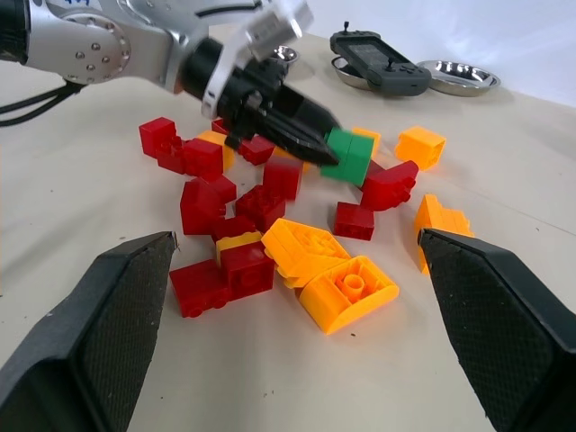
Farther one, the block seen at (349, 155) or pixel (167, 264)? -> block seen at (349, 155)
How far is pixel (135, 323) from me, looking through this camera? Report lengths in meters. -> 0.074
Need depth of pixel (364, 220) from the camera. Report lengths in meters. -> 0.285
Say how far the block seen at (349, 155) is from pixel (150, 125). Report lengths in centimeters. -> 19.3
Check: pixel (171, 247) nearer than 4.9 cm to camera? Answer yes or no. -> No
